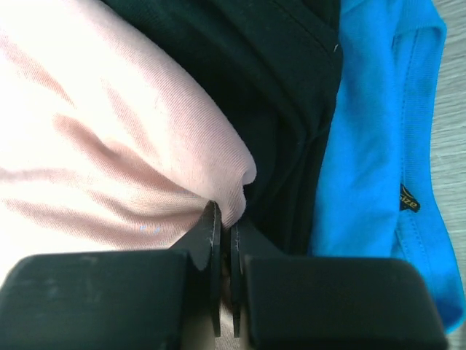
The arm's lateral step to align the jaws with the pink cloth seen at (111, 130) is 0.053m left.
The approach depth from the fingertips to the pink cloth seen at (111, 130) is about 0.016m.
